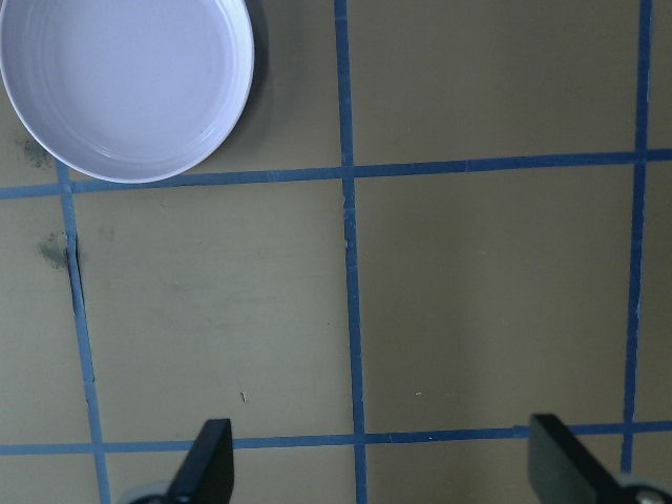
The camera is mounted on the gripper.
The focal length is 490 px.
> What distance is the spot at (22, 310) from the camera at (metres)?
Approx. 0.428 m.
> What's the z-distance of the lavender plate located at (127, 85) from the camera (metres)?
Approx. 0.395 m.
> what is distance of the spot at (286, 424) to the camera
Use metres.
Approx. 0.438 m.
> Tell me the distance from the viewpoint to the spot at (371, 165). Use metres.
Approx. 0.403 m.
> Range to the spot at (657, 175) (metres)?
Approx. 0.399 m.
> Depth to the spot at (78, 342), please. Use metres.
Approx. 0.431 m.
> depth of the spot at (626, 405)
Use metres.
Approx. 0.428 m.
